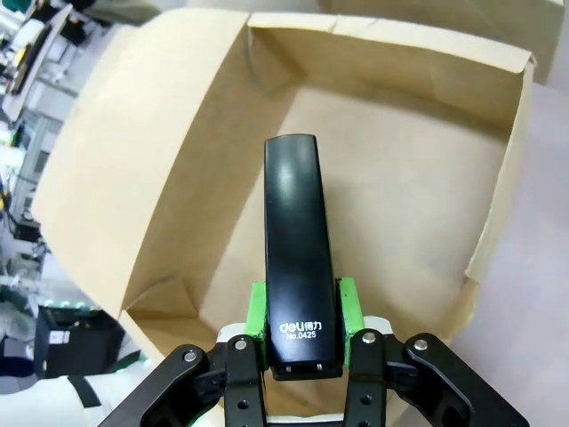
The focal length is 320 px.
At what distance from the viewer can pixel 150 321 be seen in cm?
21.6

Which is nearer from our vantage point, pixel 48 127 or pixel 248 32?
pixel 248 32

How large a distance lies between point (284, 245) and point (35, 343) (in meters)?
2.015

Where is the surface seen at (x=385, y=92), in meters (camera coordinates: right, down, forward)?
(0.077, -0.098, 0.226)

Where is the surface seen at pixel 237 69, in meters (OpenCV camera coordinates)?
(-0.032, -0.105, 0.209)

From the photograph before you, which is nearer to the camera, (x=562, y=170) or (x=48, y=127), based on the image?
(x=562, y=170)

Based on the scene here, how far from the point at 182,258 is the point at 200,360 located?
150 mm

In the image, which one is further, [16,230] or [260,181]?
[16,230]

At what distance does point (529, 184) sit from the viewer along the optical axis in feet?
0.545

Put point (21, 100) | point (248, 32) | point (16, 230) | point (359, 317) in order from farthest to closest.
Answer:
point (16, 230) → point (21, 100) → point (248, 32) → point (359, 317)

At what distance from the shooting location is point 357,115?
9.29 inches

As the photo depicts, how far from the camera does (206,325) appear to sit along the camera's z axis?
0.269 metres

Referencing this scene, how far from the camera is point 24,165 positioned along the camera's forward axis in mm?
1191

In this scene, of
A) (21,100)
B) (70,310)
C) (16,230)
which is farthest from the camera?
(70,310)

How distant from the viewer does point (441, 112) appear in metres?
0.202

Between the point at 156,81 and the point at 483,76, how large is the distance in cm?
22.2

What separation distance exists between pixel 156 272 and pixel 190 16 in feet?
0.672

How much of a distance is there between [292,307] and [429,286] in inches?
4.35

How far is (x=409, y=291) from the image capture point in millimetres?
198

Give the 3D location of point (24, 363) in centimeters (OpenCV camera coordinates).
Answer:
(-186.1, 102.3, 161.8)

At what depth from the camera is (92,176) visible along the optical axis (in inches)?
9.42

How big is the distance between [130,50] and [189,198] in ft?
0.572

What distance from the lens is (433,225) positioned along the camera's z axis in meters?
0.198
